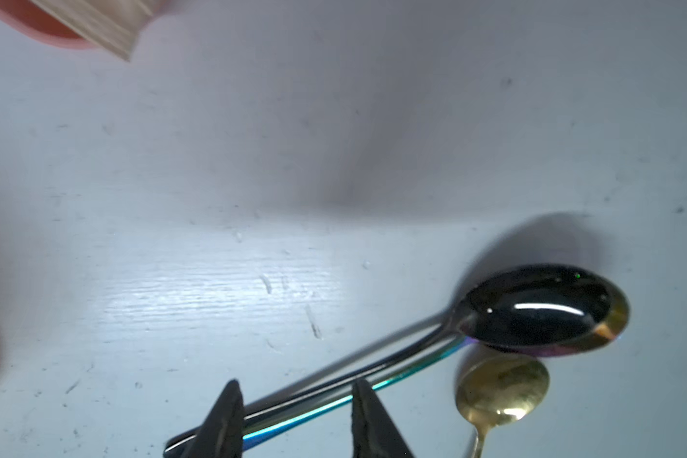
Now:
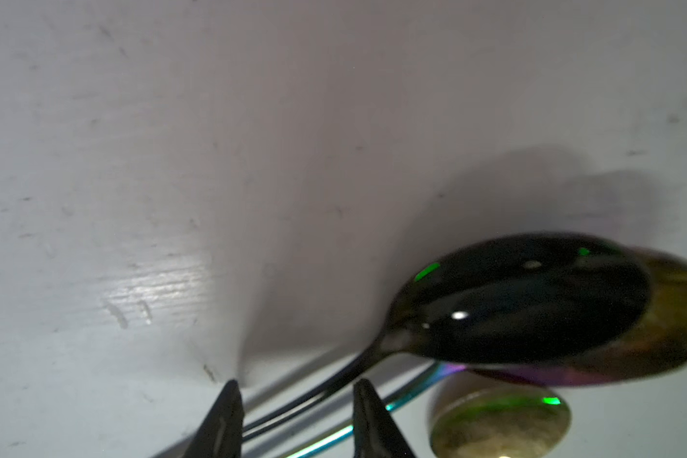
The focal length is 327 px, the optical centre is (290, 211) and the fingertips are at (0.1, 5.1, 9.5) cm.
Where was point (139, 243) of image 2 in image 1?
[293, 239]
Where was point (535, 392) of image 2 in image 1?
[527, 361]
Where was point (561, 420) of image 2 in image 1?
[543, 384]
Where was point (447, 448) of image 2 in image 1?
[466, 405]
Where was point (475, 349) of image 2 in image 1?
[501, 335]
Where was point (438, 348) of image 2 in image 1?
[478, 332]
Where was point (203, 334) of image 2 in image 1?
[317, 303]
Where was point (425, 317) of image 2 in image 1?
[477, 312]
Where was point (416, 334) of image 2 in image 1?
[468, 322]
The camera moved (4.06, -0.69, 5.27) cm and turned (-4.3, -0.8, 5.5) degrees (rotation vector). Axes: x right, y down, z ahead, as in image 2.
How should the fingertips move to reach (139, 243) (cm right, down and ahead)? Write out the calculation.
In image 1: (293, 239)
Lens distortion: small
With the camera's turn undone = (293, 239) rotated by (4.3, 0.8, -5.5) degrees = (299, 214)
Parallax in x = 299 − 139 = 160 px
Pixels from centre = 299 − 290 = 9 px
Depth = (focal length × move right − pixels from centre × move ahead) / parallax = (327 × 4.06 − 9 × 5.27) / 160 = (1327.62 − 47.43) / 160 = 1280.19 / 160 = 8.0 cm
Right of the camera = (x − centre x) × depth / focal length = (139 − 290) × 8.0 / 327 = -3.7 cm
Down from the camera = (y − centre y) × depth / focal length = (243 − 211) × 8.0 / 327 = 0.8 cm
Offset = (right, down, depth) − fingertips = (-3.7, 0.8, 8.0) − (0.1, 5.1, 9.5) = (-3.8, -4.3, -1.5) cm
If I closed now, would that point be between the fingertips? no
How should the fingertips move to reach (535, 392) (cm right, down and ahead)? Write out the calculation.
In image 1: (527, 361)
Lens distortion: small
With the camera's turn undone = (527, 361) rotated by (4.3, 0.8, -5.5) degrees = (539, 311)
Parallax in y = 311 − 392 = -81 px
Pixels from centre = 311 − 211 = 100 px
Depth = (focal length × move down − pixels from centre × move ahead) / parallax = (327 × (-0.69) − 100 × 5.27) / (-81) = (-225.63 − 527) / (-81) = -752.63 / (-81) = 9.3 cm
Right of the camera ≈ 7.0 cm
Down from the camera ≈ 4.8 cm
Offset = (right, down, depth) − fingertips = (7.0, 4.8, 9.3) − (0.1, 5.1, 9.5) = (6.9, -0.3, -0.2) cm
If I closed now, would that point be between the fingertips? no
